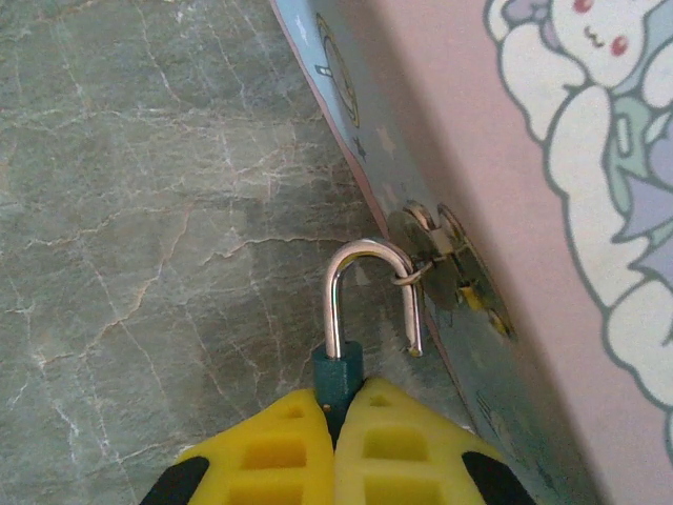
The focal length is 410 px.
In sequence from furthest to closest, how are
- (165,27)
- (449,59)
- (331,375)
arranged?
(165,27) → (331,375) → (449,59)

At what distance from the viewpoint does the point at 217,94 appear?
0.12m

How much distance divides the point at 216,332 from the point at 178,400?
0.02 meters

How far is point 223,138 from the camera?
0.383 ft

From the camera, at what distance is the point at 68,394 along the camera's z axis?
118 mm

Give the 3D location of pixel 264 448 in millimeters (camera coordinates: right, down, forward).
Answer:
(-11, 33, 69)

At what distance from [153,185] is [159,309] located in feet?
0.12

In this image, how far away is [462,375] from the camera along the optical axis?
0.11m

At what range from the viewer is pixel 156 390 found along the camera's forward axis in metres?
0.12

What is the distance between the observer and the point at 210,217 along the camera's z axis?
4.65 inches

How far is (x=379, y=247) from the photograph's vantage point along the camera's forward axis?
0.09 meters

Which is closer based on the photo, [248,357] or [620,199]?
[620,199]

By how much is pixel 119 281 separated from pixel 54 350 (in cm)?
2.7

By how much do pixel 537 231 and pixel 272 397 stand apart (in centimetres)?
9.6

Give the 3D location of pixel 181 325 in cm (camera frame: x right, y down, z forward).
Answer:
(-4.4, 2.1, 12.0)

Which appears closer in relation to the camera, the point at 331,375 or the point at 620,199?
the point at 620,199

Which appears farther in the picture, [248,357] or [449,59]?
[248,357]

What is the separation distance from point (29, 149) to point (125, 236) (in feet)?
0.11

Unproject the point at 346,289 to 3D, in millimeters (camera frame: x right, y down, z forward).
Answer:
(4, 11, 123)

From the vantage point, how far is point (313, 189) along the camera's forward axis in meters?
0.12

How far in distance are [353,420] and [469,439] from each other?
19 millimetres

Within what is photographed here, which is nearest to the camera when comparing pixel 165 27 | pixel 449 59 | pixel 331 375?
pixel 449 59

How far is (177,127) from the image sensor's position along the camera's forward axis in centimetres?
11.5
